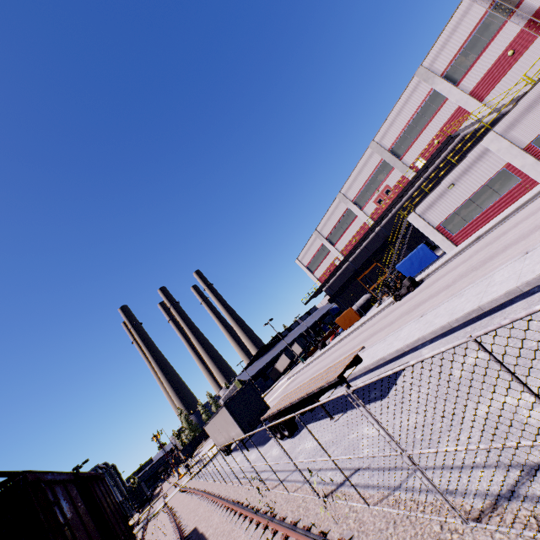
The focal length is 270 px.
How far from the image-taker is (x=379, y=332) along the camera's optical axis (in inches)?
786

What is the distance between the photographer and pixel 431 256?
26.2 m

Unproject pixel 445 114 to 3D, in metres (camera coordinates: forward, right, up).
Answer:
(27.42, 17.87, 15.81)

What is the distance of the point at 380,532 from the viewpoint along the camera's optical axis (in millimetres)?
4289

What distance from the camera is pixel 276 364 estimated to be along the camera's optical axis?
7394cm

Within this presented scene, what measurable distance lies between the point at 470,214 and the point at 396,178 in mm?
12333

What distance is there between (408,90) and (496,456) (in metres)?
34.9

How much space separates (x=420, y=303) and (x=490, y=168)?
12618mm

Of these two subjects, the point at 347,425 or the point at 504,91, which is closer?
the point at 347,425

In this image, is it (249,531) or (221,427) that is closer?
(249,531)

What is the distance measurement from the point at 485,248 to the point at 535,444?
1782cm

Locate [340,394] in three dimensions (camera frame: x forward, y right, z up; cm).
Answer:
(414, 108, -191)

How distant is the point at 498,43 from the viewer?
75.7 ft

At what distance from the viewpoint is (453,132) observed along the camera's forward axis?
90.6 feet

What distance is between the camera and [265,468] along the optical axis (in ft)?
43.2

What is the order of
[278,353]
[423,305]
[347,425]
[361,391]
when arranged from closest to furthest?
[347,425]
[361,391]
[423,305]
[278,353]

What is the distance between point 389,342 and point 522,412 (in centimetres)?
966

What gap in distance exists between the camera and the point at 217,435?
91.1 ft

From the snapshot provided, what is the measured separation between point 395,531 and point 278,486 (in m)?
6.72

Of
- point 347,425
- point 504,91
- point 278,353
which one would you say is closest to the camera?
point 347,425

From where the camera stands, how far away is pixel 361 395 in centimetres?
1207

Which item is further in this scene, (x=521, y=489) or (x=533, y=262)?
(x=533, y=262)

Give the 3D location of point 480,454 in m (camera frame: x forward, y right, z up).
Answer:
(4.32, 3.37, -2.95)
